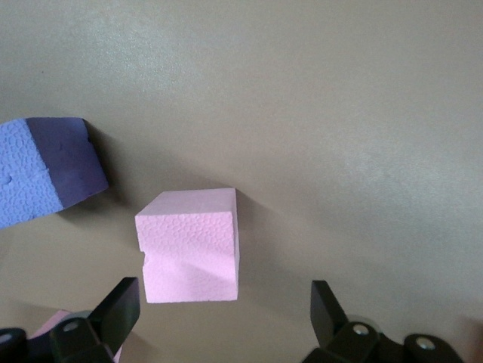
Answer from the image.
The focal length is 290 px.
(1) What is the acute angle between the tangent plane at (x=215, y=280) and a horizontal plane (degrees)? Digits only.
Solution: 1
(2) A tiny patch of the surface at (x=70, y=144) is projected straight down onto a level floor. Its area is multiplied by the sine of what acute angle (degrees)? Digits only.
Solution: 1
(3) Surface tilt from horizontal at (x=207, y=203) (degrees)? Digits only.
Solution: 89
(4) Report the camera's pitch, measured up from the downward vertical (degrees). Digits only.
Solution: 11
